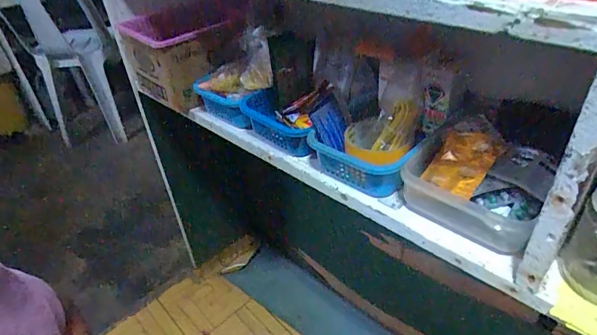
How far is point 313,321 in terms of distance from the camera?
1.06m

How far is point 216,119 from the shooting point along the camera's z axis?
2.112 feet

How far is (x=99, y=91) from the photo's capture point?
2.02 meters

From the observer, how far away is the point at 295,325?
1075mm

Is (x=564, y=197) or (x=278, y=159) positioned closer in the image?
(x=564, y=197)

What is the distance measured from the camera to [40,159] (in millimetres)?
2040

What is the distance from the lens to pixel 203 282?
3.885ft

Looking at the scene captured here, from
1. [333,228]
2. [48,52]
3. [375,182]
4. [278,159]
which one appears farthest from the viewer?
[48,52]

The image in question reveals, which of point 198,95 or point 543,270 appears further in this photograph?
point 198,95

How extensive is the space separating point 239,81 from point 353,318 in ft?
2.27

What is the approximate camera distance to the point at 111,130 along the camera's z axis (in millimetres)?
2150

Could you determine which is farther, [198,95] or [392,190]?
[198,95]

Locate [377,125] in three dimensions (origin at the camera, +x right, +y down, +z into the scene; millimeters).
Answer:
(98, -52, 497)

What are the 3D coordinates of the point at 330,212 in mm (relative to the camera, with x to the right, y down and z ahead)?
(92, 129, 1154)

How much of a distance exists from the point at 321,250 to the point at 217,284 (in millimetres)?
322

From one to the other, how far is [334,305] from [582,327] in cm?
77.9

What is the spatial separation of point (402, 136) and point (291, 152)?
0.511ft

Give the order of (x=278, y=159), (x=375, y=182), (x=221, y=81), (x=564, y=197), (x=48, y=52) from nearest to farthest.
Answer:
(x=564, y=197) < (x=375, y=182) < (x=278, y=159) < (x=221, y=81) < (x=48, y=52)

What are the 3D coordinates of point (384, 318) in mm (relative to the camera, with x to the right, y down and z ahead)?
(212, 372, 985)

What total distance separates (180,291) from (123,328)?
0.570 ft

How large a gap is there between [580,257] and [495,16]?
0.22m

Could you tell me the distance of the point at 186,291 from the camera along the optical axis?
1171 millimetres

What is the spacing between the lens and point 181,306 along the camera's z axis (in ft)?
3.71
